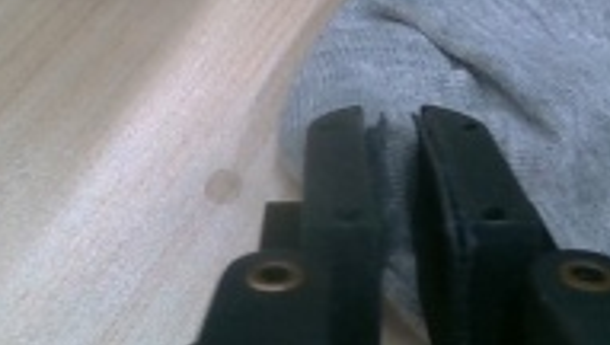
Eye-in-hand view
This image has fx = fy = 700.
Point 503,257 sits 0.073 metres from the camera.
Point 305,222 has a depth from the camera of 0.077 metres.
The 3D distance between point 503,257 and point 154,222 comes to 0.062 metres.
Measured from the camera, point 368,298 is 0.075 metres away.
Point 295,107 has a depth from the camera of 0.112 metres.
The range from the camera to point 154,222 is 0.115 metres.
